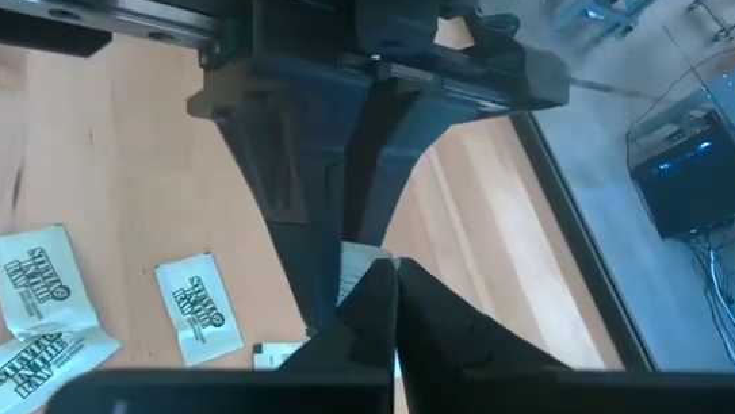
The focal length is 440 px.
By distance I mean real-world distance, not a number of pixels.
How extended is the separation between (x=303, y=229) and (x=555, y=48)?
310.3 centimetres

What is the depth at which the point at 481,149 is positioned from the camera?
18.90 inches

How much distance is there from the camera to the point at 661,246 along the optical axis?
2.397 meters

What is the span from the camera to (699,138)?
2461 millimetres

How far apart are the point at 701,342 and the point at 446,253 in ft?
8.030

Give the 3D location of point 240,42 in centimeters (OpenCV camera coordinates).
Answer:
(-3.1, -4.0, 10.6)

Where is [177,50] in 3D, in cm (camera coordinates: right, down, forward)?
(-14.5, -12.0, 33.0)

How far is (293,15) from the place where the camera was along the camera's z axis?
10.4 cm

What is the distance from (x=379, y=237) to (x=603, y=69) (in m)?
3.476

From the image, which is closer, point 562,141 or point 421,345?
point 421,345

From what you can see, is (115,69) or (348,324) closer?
(348,324)

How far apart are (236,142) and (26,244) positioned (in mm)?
165

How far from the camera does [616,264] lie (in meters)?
2.090

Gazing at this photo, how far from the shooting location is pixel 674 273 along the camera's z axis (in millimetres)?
2340

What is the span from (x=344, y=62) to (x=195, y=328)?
196mm

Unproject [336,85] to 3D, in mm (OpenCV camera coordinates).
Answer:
(-8, -30, 109)

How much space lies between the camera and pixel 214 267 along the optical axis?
0.885 feet

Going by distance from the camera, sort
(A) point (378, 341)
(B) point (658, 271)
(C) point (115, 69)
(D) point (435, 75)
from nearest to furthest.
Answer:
(A) point (378, 341), (D) point (435, 75), (C) point (115, 69), (B) point (658, 271)

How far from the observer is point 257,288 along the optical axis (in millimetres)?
279

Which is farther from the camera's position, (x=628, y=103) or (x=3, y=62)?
(x=628, y=103)

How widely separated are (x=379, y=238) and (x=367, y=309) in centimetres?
6.2

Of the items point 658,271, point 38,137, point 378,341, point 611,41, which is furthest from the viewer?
point 611,41

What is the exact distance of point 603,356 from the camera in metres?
0.428
